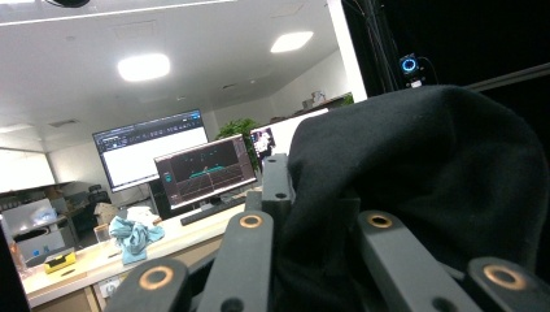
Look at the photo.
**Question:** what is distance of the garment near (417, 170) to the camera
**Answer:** I'd say 0.3ft.

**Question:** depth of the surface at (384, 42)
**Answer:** It's about 4.6ft away.

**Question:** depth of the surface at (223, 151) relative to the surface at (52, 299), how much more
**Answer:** Roughly 2.4ft.

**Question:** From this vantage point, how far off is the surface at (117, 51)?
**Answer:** The camera is 11.5ft from the surface at (117, 51).

